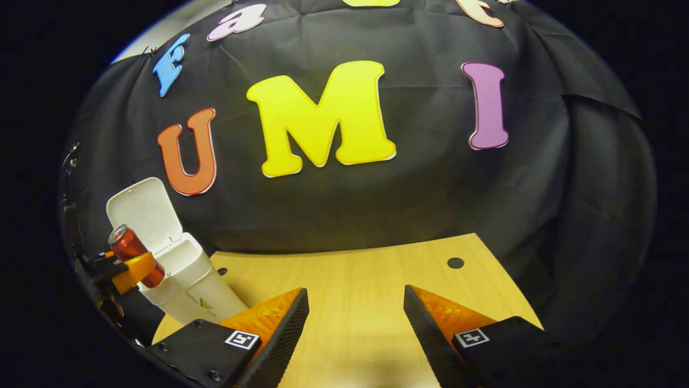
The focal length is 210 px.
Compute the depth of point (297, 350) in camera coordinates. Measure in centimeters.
Approx. 32 cm.
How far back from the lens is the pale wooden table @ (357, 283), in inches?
Approx. 21 in.
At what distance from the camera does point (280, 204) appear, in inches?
Approx. 23 in.
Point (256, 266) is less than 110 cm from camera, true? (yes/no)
Yes.
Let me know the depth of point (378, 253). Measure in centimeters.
Approx. 66 cm.
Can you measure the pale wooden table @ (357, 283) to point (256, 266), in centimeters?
Approx. 39 cm.
